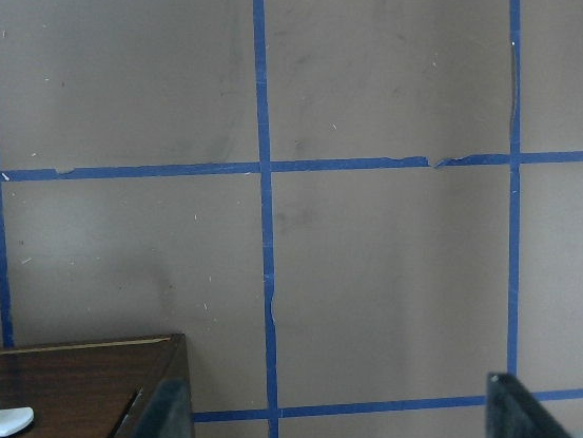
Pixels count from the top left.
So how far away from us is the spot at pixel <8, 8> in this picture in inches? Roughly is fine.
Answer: 17 inches
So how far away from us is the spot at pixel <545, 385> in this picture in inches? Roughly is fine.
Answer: 19 inches
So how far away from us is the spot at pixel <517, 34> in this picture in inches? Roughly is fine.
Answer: 18 inches
